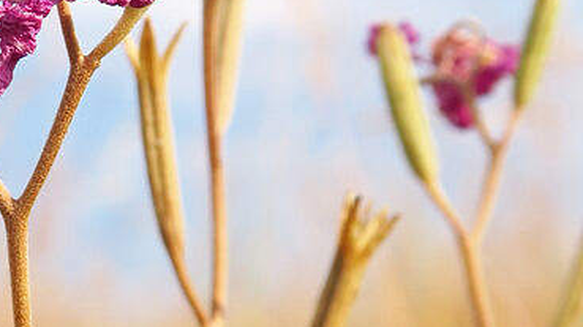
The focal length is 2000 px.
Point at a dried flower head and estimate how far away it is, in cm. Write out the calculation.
Location: (457, 67)
Opposite edges: (368, 32), (512, 75)
Size in pixels = √((512 - 368)² + (75 - 32)²) = 150 px
Physical size ≈ 2.0 cm
Distance = focal length × physical size / size in pixels = 2000 × 2.0 / 150 = 26.7 cm
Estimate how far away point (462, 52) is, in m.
0.27
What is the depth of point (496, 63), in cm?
26.5
